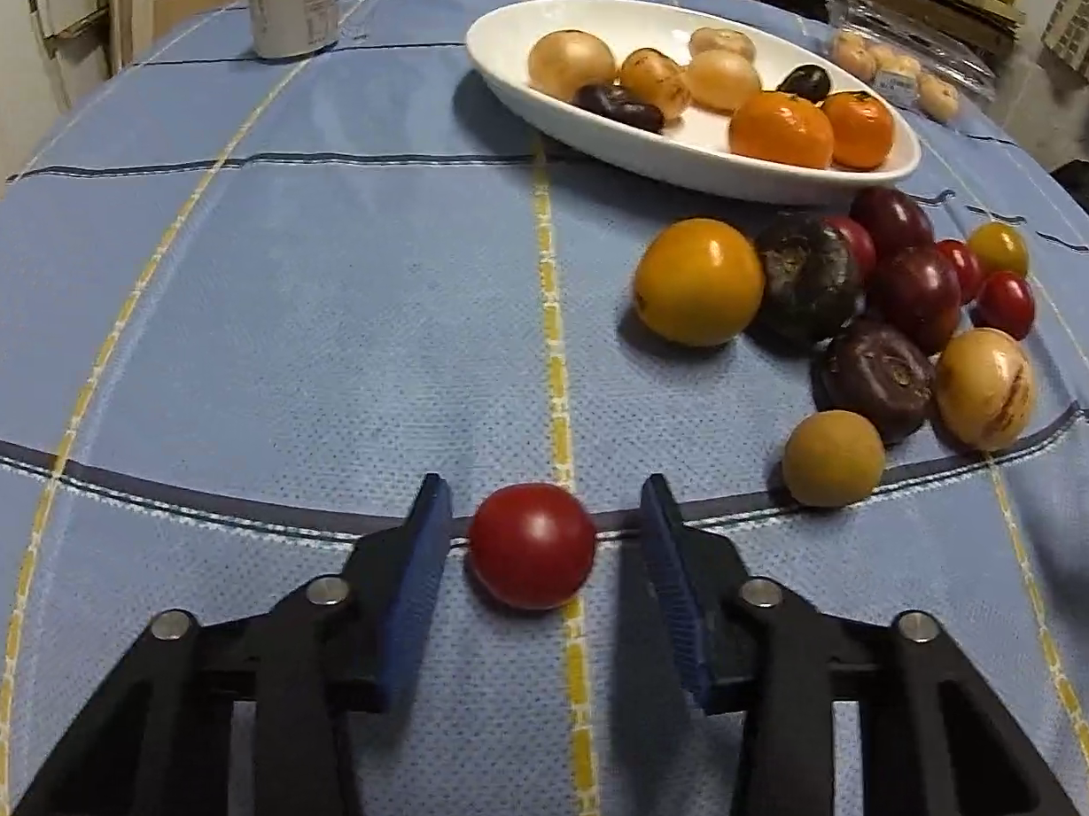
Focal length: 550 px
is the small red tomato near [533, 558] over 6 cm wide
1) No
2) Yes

1

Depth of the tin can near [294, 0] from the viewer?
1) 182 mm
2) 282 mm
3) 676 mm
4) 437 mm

2

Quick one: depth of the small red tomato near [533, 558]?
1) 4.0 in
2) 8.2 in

1

